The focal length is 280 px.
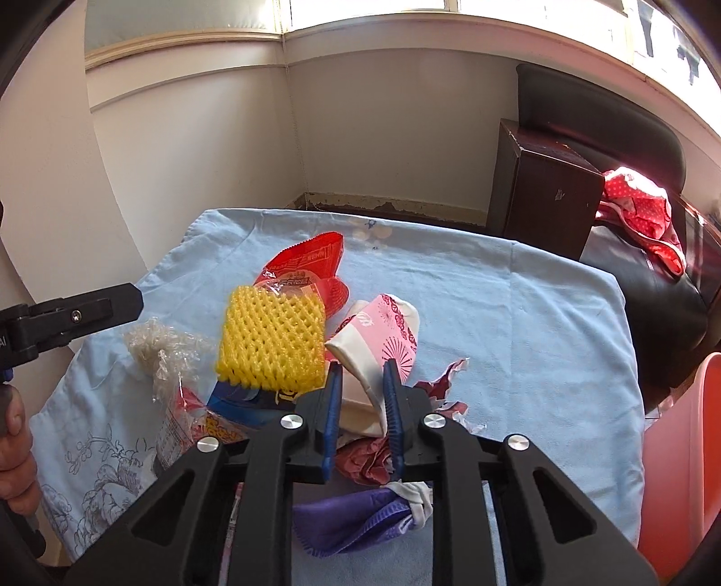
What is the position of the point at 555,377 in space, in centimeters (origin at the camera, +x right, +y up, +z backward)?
(13.9, -5.7, -15.8)

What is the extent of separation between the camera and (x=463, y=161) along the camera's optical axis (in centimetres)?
105.3

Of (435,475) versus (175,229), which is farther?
(175,229)

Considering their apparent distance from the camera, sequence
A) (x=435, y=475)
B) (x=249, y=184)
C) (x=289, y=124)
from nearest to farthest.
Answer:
(x=435, y=475)
(x=249, y=184)
(x=289, y=124)

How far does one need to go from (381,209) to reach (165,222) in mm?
1001

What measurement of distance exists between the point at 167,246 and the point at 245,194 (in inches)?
16.77

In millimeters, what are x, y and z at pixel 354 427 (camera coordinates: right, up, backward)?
(-4, -63, -124)

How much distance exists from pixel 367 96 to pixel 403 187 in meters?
0.479

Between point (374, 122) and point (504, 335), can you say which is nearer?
point (504, 335)

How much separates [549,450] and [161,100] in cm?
110.2

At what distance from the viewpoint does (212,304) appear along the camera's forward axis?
0.237 metres

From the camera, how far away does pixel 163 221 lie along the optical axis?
713 millimetres

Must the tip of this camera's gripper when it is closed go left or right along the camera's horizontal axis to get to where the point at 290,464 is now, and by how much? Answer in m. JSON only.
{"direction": "left", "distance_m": 0.020}

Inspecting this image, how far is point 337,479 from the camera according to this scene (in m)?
0.127

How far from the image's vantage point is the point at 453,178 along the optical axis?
1.130 m

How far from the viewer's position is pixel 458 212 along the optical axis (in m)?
1.234

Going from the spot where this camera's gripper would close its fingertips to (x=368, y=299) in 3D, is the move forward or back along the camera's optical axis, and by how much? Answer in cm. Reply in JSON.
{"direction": "forward", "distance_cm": 9.9}

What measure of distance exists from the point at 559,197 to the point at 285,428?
1.795ft

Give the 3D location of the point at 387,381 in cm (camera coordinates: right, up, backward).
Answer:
(1.0, -3.3, -10.4)

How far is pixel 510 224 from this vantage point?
0.476m

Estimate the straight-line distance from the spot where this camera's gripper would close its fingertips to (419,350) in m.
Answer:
0.071

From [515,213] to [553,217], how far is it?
3.06 inches

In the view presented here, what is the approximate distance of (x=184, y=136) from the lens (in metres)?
0.676

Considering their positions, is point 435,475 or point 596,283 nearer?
point 435,475

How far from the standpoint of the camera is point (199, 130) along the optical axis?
0.720m

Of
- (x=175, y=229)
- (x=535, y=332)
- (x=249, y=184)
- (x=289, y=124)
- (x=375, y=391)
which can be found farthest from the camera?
(x=289, y=124)

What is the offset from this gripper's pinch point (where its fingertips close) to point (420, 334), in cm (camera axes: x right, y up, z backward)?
(4.2, 0.9, -6.9)
